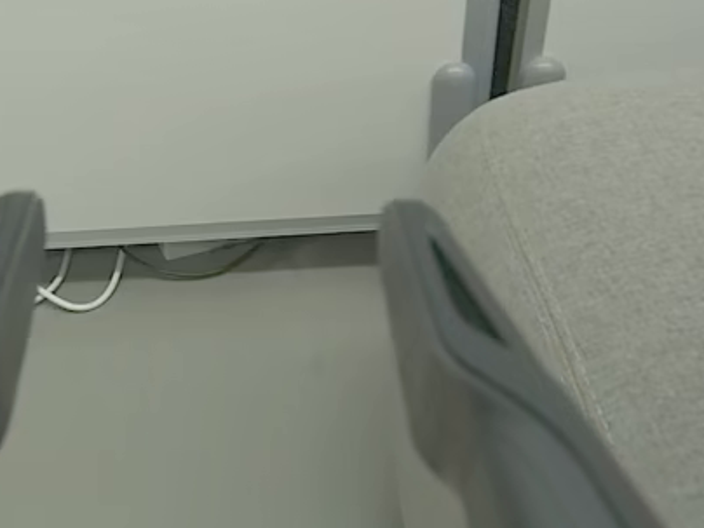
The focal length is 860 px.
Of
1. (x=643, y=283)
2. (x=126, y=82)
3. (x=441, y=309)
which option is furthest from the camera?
(x=126, y=82)

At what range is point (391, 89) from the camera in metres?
0.787

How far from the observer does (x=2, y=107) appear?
0.741 metres

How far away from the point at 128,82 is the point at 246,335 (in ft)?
0.892

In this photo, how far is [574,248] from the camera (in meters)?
0.383

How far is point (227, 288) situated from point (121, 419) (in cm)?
20.1

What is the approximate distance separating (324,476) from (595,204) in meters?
0.390

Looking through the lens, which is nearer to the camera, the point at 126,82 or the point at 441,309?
the point at 441,309

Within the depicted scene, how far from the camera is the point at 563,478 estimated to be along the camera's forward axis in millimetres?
75

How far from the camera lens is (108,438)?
72.8 centimetres

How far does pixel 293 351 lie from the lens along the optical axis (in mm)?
823

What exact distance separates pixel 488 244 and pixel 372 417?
1.230 feet

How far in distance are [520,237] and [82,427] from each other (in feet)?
1.579

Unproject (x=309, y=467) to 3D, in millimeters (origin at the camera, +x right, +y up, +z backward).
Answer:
(-38, -166, -718)

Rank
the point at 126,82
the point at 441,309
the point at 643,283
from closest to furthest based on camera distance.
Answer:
the point at 441,309 < the point at 643,283 < the point at 126,82

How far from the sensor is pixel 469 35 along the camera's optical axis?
30.13 inches

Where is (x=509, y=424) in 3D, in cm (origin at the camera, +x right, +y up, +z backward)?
(1.3, -1.4, -7.9)

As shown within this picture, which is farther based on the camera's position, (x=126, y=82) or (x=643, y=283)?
(x=126, y=82)

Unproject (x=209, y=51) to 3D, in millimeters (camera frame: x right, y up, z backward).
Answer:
(-128, 190, -738)

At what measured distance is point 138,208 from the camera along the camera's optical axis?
0.828 metres

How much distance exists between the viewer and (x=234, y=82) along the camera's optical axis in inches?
29.97

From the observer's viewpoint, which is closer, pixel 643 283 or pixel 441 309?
pixel 441 309

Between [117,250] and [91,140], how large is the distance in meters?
0.191
